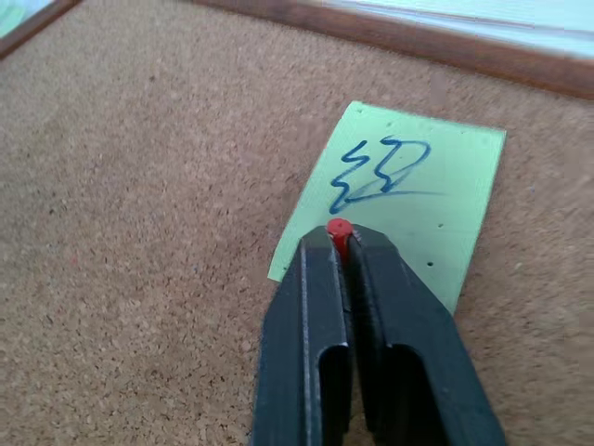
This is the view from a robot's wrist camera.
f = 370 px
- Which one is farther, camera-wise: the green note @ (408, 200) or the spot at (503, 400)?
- The green note @ (408, 200).
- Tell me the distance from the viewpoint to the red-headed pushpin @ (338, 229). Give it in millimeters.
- 98 mm.
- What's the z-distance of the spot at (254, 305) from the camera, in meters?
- 0.106 m.
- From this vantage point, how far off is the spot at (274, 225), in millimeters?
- 119 mm.
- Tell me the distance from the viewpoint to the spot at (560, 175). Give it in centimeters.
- 10.7 cm.
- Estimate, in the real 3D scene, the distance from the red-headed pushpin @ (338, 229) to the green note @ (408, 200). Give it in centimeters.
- 3.0 cm.
